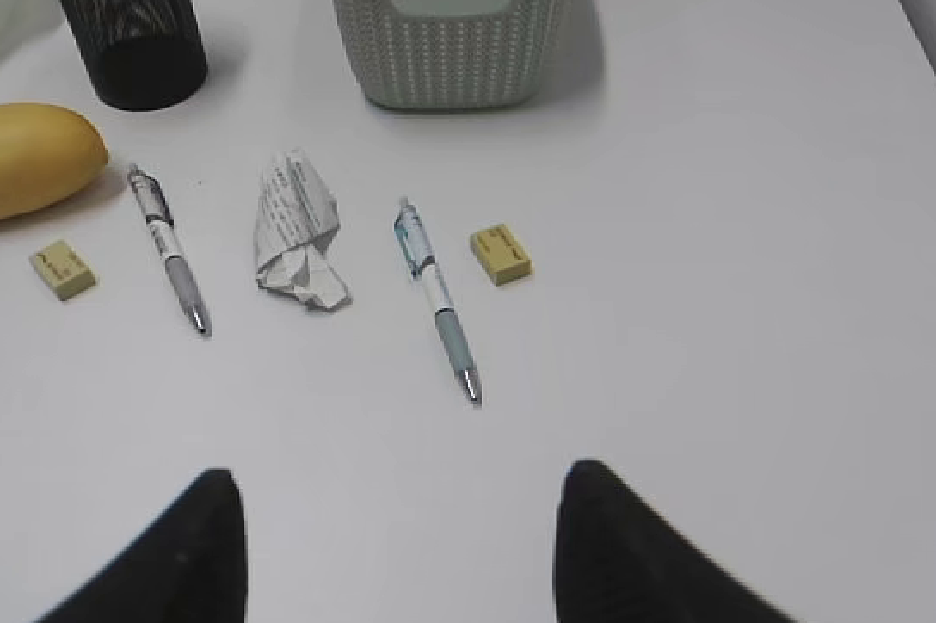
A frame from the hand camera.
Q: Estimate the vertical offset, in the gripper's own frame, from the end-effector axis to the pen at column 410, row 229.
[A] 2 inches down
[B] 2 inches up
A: [A]
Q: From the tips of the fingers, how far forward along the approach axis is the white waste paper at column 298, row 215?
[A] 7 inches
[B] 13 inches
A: [B]
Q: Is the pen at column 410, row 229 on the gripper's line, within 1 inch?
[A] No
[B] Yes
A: [A]
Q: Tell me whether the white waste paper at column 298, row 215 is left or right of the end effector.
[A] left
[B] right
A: [A]
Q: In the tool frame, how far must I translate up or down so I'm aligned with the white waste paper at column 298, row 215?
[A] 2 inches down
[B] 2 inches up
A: [A]
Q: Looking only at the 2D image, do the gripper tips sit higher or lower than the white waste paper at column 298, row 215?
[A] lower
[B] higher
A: [A]
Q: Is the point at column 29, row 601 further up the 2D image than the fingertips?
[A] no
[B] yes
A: [A]
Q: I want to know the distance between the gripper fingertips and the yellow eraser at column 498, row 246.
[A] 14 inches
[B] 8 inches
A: [A]
